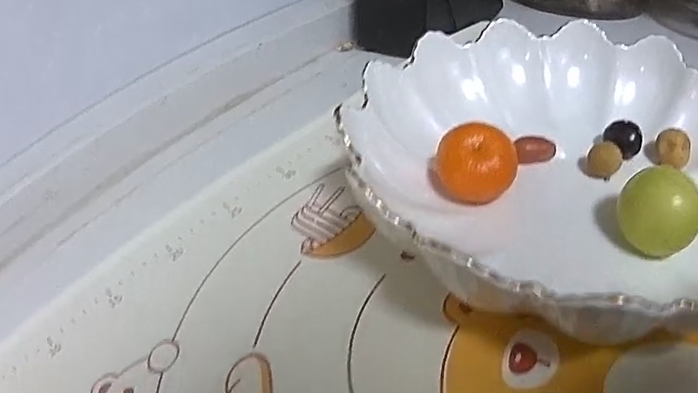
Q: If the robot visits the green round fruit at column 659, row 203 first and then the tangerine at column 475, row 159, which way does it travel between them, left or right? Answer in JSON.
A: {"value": "left"}
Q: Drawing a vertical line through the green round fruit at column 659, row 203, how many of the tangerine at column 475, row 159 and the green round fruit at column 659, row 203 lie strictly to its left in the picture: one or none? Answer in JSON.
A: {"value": "one"}
